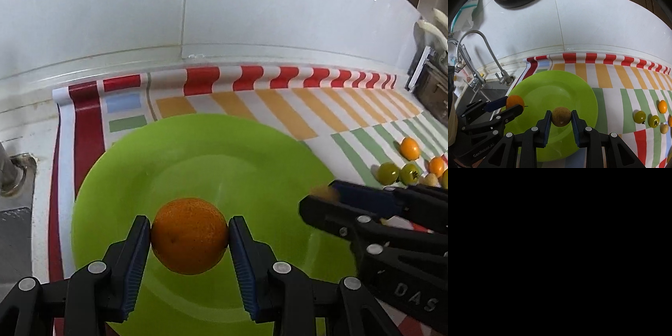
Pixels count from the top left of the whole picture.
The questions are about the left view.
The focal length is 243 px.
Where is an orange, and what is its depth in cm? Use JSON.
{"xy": [189, 234], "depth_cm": 10.9}
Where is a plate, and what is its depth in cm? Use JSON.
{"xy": [153, 160], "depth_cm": 20.5}
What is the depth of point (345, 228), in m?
0.106
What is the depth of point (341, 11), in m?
0.288
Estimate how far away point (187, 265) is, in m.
0.110
